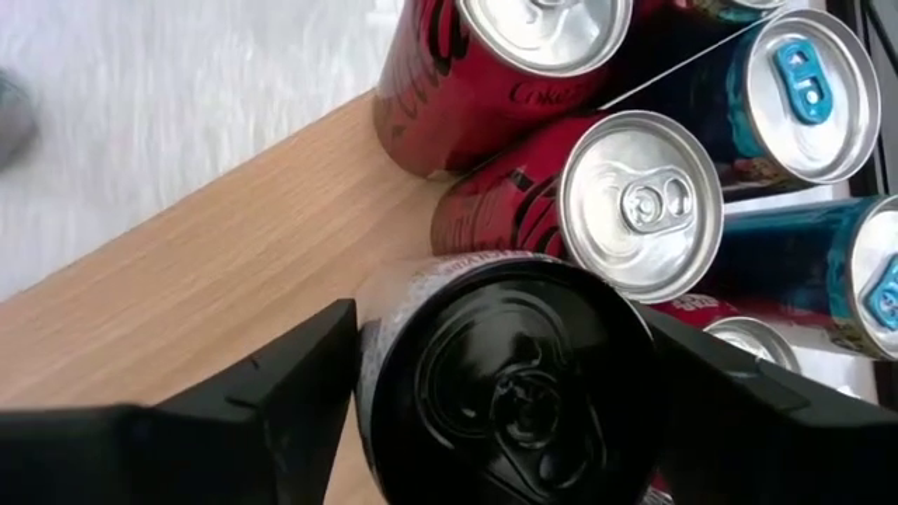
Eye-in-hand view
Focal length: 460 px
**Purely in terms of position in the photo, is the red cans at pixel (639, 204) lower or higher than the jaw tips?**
Higher

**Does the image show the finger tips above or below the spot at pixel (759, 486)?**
Above

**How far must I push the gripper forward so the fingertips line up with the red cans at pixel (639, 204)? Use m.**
0.027 metres

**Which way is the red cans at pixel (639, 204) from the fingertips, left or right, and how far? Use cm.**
Right 4.2 centimetres

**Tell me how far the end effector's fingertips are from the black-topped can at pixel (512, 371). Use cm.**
2.8 centimetres

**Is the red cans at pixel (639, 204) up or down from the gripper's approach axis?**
Up

